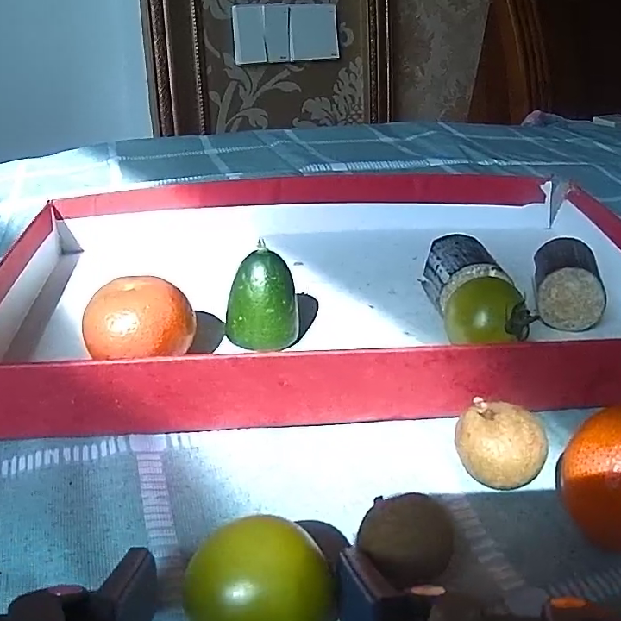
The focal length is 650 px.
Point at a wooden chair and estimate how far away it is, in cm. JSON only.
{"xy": [549, 24], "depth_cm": 94.5}
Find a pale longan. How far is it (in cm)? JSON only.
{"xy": [502, 444], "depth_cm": 18.3}
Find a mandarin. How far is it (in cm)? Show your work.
Position in the image: (140, 319)
Edge pixels: (81, 321), (194, 314)
Size in the image = sqrt((194 - 81)^2 + (321 - 314)^2) = 113 px
Actual size: about 4.3 cm
Depth = focal length * actual size / size in the image = 650 * 4.3 / 113 = 24.7 cm
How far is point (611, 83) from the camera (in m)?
1.080
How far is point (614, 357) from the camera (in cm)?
20.5
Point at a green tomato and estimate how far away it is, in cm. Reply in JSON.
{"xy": [482, 310], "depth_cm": 23.6}
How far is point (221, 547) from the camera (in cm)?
14.5
